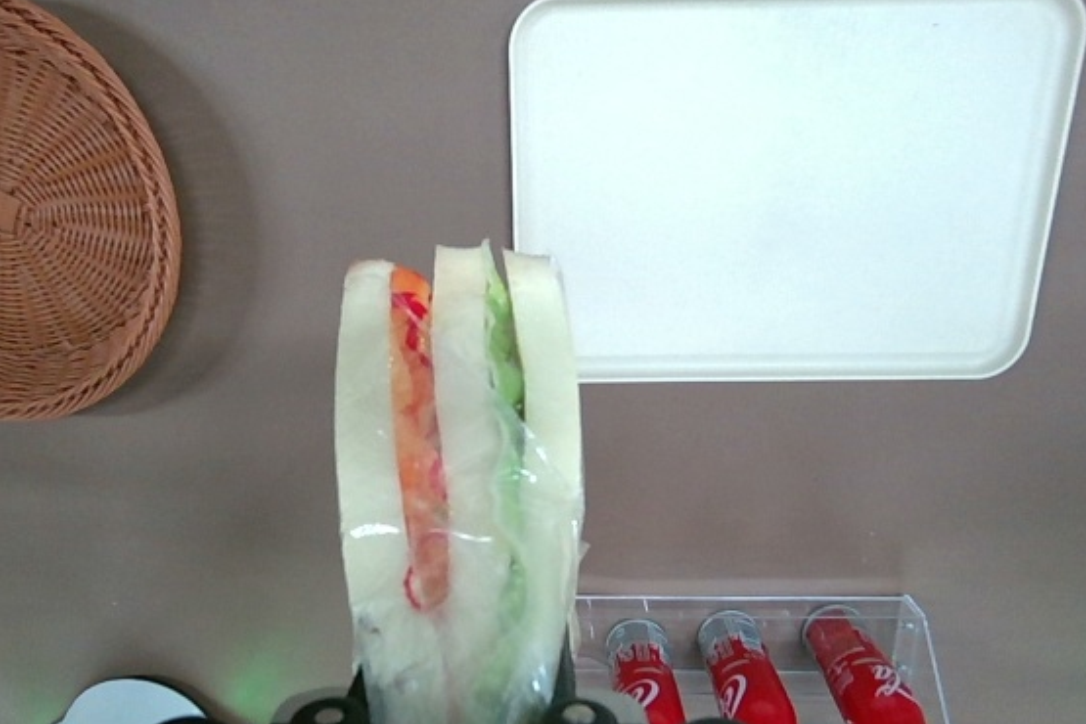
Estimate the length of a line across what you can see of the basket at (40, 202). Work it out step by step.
True size ~ 27.2 cm
Edge pixels: (41, 8), (41, 417)
Apparent size = 417 - 8 = 409 px
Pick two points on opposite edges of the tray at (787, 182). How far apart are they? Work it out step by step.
True size ~ 38.2 cm
Edge pixels: (512, 190), (1058, 178)
Apparent size = sqrt((1058 - 512)**2 + (190 - 178)**2) = 546 px
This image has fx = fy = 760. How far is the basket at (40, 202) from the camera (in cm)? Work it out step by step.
Depth = focal length * true size / apparent size = 760 * 27.2 / 409 = 50.5 cm
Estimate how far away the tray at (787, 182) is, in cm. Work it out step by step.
Depth = focal length * true size / apparent size = 760 * 38.2 / 546 = 53.2 cm
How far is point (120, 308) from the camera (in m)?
0.560
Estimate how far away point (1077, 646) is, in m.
0.644
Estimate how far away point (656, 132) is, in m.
0.526
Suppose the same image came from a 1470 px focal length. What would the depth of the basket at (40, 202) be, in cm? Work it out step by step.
Depth = focal length * true size / apparent size = 1470 * 27.2 / 409 = 97.8 cm
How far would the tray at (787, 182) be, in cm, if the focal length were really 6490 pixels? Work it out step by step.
Depth = focal length * true size / apparent size = 6490 * 38.2 / 546 = 454.1 cm
